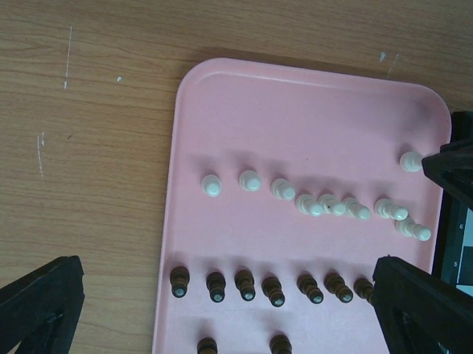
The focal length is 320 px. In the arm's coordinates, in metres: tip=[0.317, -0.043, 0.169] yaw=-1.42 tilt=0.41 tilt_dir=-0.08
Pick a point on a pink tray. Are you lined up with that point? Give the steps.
Pink tray: pixel (330, 132)
Where the gripper would land: (209, 199)
Offset right in the picture ≈ 0.098 m
Offset up in the picture ≈ 0.053 m
Picture right, in the arm's axes = (cos(yaw), sin(yaw)) = (cos(-1.42), sin(-1.42)) = (0.150, -0.989)
Picture up, in the arm's axes = (-sin(yaw), cos(yaw)) = (0.989, 0.150)
Move = offset right × picture right + offset up × picture up = 0.098 × (0.150, -0.989) + 0.053 × (0.989, 0.150) = (0.067, -0.089) m
Goal = tip + move = (0.317, -0.043) + (0.067, -0.089) = (0.384, -0.132) m
Length of the move = √(0.067² + (-0.089)²) = 0.111 m
Lined up (within 0.02 m)? 0.111 ≥ 0.02, so no
